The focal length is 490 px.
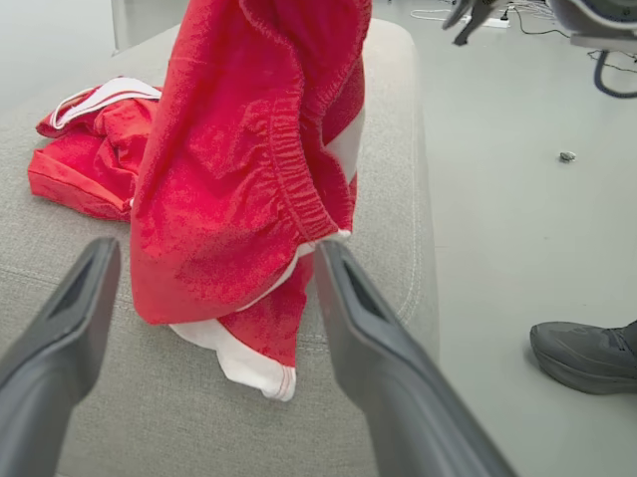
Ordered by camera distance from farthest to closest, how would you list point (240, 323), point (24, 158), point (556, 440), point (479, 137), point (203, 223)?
point (479, 137) > point (556, 440) > point (24, 158) > point (240, 323) > point (203, 223)

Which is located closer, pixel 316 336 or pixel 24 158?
pixel 316 336

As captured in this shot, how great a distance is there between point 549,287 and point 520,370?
0.27 m

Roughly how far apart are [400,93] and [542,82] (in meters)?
1.89

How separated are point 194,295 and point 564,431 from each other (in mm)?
647

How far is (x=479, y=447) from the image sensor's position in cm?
7.4

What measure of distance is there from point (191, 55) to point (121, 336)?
0.21m

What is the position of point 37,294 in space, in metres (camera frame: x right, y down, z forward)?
(-0.220, 0.044, 0.348)

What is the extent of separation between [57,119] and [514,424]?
2.307 feet

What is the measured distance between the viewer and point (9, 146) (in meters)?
0.47

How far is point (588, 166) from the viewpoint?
5.193 feet

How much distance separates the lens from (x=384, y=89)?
73.7 centimetres

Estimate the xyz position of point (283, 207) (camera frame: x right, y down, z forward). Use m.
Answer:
(-0.019, -0.017, 0.275)

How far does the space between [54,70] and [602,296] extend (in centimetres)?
124.2

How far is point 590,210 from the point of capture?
1337mm

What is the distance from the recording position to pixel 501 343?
34.32 inches

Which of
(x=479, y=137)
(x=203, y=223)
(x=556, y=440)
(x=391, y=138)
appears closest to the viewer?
(x=203, y=223)

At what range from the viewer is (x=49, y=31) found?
3.356ft

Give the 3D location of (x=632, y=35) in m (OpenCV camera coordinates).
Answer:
(0.121, -0.080, 0.221)

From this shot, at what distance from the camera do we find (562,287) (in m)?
1.04

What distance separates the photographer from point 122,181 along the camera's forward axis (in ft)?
1.25

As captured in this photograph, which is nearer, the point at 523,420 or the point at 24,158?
the point at 24,158

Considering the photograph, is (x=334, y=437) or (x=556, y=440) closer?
(x=334, y=437)
